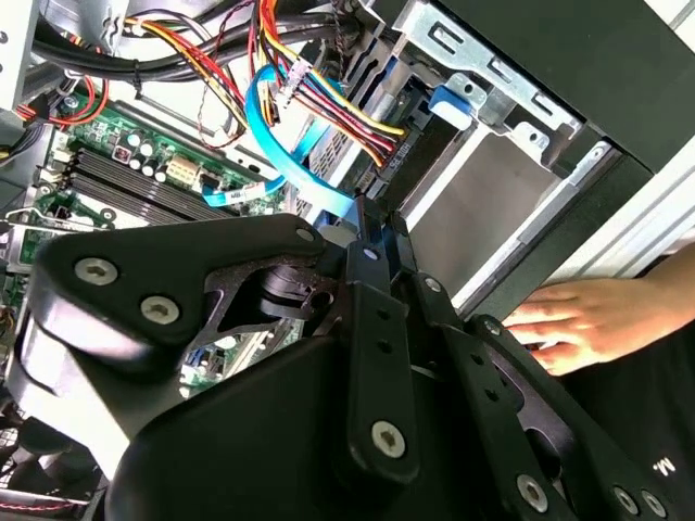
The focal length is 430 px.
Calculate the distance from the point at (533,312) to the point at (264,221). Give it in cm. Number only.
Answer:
39
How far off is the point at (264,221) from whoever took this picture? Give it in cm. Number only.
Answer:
11
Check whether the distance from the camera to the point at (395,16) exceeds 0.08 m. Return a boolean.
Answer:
true
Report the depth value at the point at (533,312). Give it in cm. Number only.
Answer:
43
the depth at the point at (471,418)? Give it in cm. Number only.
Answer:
8
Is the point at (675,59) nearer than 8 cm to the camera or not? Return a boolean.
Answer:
false
